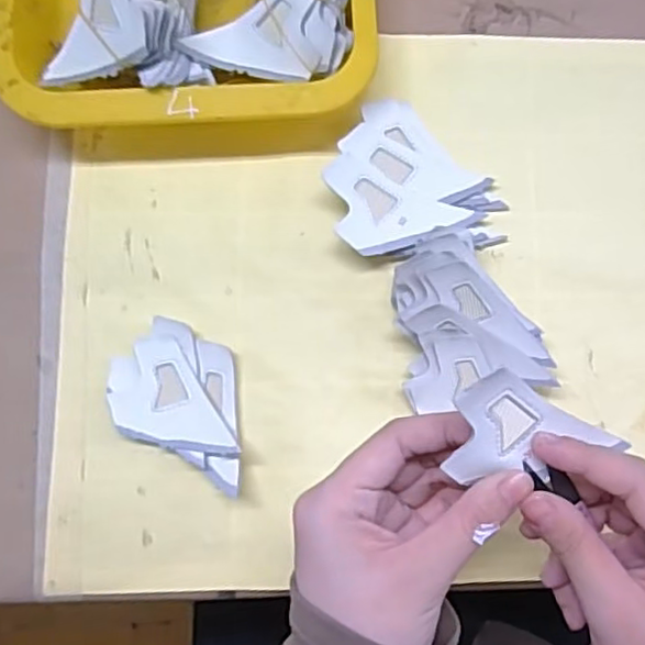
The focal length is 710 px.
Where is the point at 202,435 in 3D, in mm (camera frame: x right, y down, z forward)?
(-56, 61, 398)

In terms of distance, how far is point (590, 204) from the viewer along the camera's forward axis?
0.389 metres

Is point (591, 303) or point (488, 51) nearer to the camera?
point (591, 303)

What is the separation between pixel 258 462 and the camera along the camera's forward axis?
1.321ft

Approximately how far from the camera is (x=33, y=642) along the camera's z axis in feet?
3.702

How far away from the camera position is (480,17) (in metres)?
0.420

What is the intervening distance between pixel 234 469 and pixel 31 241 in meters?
0.174

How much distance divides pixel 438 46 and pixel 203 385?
0.777 feet

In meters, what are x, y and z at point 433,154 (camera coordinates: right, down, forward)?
(0.067, -0.096, 0.404)

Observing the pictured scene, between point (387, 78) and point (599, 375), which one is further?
point (387, 78)

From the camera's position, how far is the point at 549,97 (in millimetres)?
403

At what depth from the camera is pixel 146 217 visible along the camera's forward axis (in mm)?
436

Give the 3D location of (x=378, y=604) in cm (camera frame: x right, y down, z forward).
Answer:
(2.2, 10.2, 25.2)

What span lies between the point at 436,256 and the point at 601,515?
0.150 m

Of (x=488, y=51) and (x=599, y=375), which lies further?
(x=488, y=51)

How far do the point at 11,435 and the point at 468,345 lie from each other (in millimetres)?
247

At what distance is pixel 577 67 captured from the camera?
1.320 ft

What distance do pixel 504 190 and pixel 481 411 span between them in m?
0.191

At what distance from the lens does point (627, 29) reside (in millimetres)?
404

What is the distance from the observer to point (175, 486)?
1.342 ft

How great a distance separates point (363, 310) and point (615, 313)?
0.143 m
